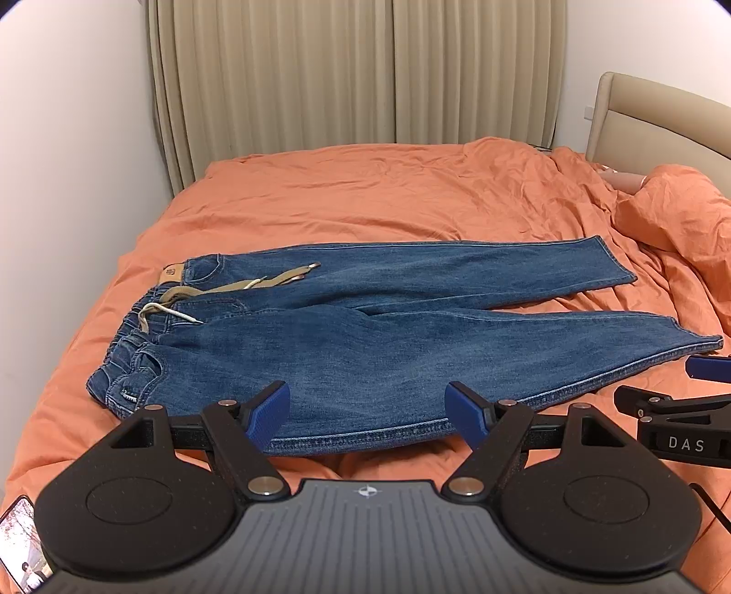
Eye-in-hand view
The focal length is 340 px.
What's the range from the camera to the white drawstring at (176,313)?
The camera is 0.45 m from the white drawstring at (176,313).
How far does the spot at (486,106) lie from the point of view of this shot?
1.81 m from the camera.
Say whether the spot at (463,50) is located less than 0.7 m from the camera that shot this. Answer yes or no.
no
Which of the spot at (458,49) and the tan belt at (256,285) is the camera farther from?
The spot at (458,49), I'd say.
Is the spot at (333,280) located more distant from the camera compared to the spot at (539,76)? Answer yes or no.
no
How much distance separates the camera from the spot at (525,94)?
1.78 m.
